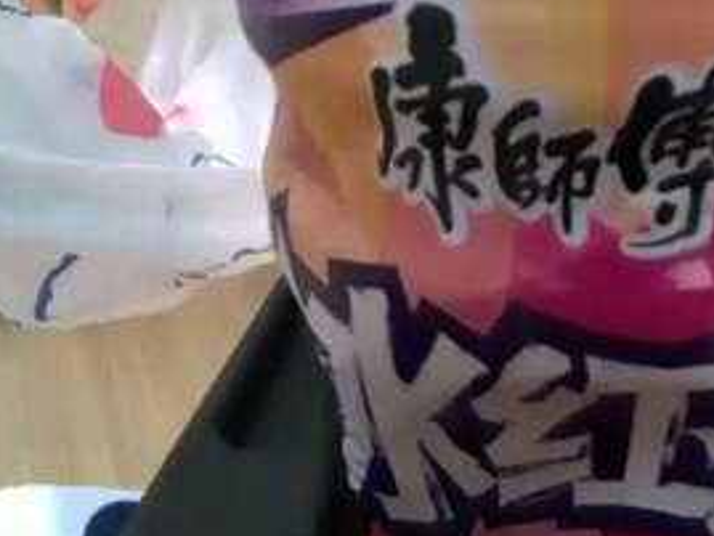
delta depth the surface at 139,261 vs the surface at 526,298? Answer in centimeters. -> 18.9
